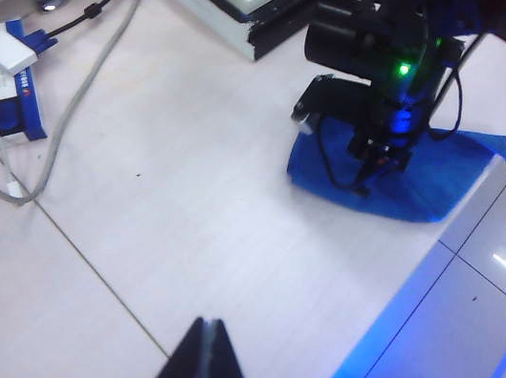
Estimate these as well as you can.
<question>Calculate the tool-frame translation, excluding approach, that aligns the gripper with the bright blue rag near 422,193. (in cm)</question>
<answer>right by 19.9 cm / down by 20.0 cm</answer>
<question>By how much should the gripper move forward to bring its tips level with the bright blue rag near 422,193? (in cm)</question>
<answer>34.4 cm</answer>
